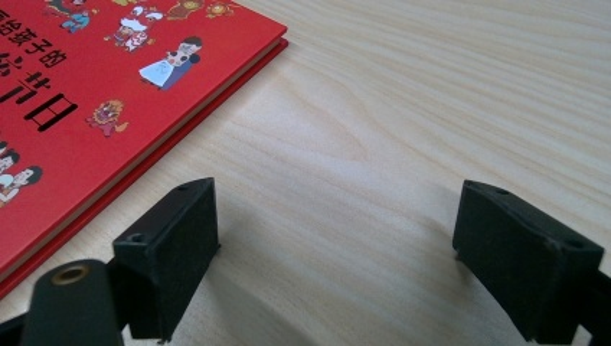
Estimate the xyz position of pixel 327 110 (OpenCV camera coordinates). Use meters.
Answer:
(0.009, -0.026, 0.130)

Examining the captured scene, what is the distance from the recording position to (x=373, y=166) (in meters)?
0.117

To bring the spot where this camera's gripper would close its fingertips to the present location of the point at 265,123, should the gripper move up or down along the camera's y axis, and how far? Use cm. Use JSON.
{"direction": "up", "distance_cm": 2.7}

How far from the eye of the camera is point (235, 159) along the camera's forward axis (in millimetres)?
118

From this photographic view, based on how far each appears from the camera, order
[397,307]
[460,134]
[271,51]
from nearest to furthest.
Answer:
1. [397,307]
2. [460,134]
3. [271,51]

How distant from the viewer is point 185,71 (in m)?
0.126

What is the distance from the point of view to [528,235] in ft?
0.210

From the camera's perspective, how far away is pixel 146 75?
12.5 centimetres

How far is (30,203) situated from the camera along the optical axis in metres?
0.098

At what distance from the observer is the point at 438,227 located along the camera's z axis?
10.5 cm

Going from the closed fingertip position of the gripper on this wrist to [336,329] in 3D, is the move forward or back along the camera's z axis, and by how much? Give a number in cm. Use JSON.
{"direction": "back", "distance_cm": 2.3}

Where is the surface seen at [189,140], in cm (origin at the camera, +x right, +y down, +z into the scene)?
(-4.5, -1.3, 12.3)

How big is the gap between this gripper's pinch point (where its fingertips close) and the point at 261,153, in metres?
0.030

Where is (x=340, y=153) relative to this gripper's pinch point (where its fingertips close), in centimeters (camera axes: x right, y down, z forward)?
(0.5, -1.4, 0.7)

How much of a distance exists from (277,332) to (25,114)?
11.9 centimetres

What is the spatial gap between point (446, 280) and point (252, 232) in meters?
0.063

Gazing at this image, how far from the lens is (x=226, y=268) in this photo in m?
0.098

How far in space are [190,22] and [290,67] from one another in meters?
0.049

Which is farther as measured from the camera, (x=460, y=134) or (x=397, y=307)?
(x=460, y=134)

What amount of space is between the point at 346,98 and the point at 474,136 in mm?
53

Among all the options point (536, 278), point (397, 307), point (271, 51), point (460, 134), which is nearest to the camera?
point (536, 278)

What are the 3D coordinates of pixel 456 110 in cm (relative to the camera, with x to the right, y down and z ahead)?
(6.3, -2.6, 13.0)

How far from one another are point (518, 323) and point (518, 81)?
0.372 ft

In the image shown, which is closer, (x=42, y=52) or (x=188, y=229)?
(x=188, y=229)

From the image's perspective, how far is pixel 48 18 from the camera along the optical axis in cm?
14.3

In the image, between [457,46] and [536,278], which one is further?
[457,46]

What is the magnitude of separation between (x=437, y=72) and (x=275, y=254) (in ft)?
0.352
